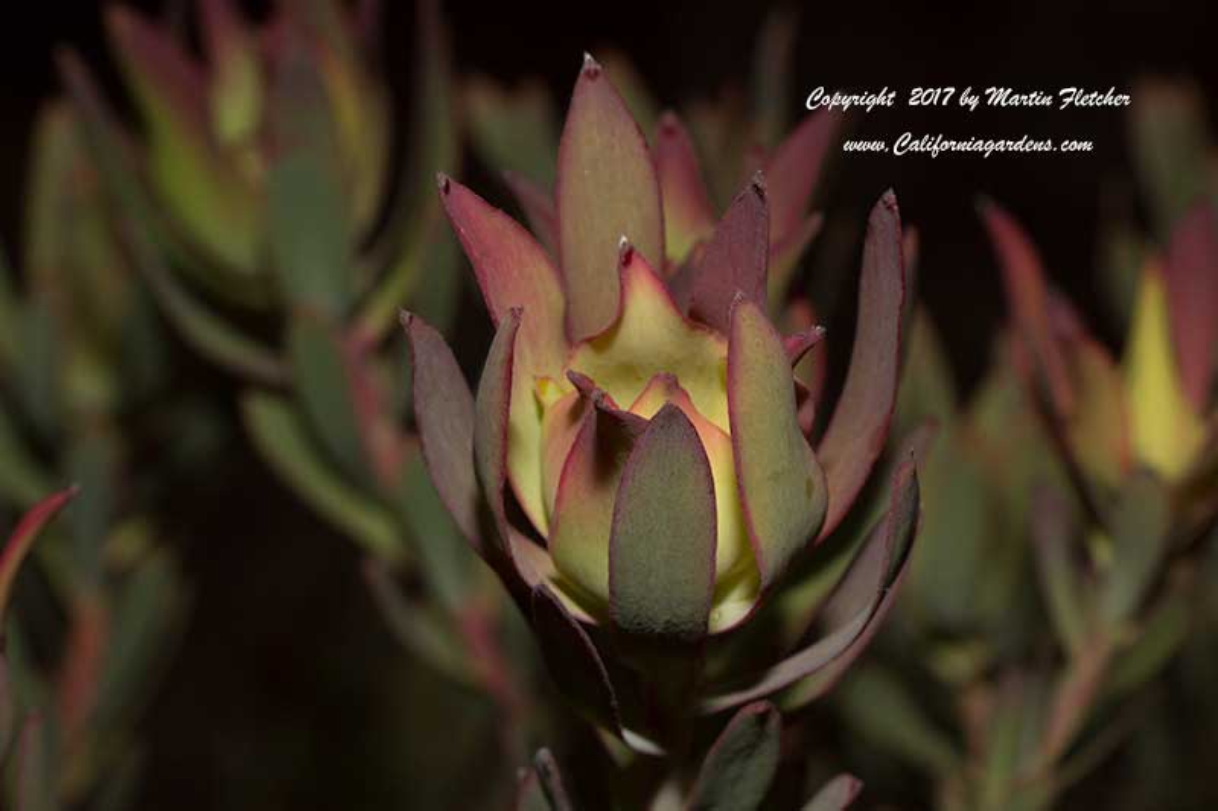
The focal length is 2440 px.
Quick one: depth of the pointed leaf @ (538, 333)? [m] 0.292 meters
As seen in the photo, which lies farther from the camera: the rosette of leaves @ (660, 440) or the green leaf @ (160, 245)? The green leaf
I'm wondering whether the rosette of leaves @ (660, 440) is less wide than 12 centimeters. Yes
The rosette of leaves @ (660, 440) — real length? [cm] 8.9 centimeters
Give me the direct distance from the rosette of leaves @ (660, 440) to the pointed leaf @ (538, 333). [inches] 1.2 inches
